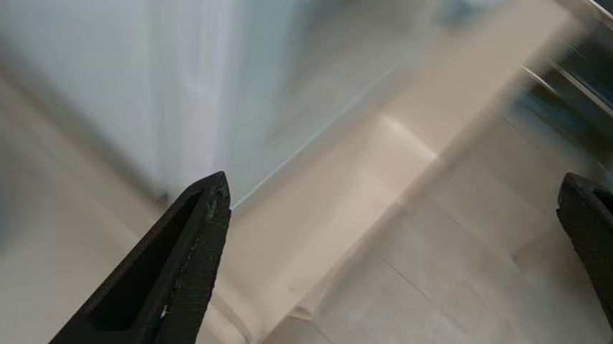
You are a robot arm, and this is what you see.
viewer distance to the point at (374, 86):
555 mm
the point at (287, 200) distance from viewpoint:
483 mm
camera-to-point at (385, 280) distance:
1461 mm
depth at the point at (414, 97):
618 mm
